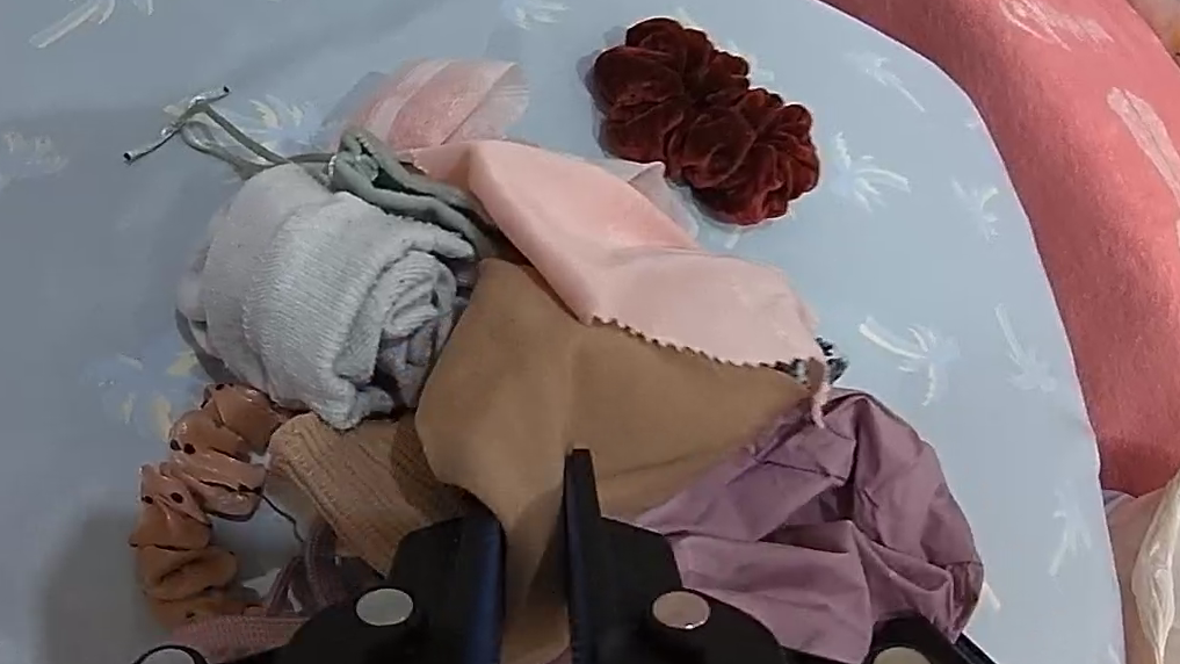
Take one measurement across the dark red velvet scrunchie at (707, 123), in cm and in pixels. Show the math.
Physical span ≈ 9.1 cm
Edge pixels: (597, 57), (812, 187)
Span in the image = √((812 − 597)² + (187 − 57)²) = 251 px
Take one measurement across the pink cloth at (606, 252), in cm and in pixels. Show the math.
Physical span ≈ 9.4 cm
Edge pixels: (429, 148), (792, 361)
Span in the image = √((792 − 429)² + (361 − 148)²) = 421 px
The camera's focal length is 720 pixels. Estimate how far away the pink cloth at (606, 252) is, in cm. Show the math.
Distance from the camera = focal length × physical span / span in the image = 720 × 9.4 / 421 = 16.1 cm
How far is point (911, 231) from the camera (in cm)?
28.9
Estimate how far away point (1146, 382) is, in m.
0.351
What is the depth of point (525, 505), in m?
0.109
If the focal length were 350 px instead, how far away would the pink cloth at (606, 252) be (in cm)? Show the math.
Distance from the camera = focal length × physical span / span in the image = 350 × 9.4 / 421 = 7.8 cm
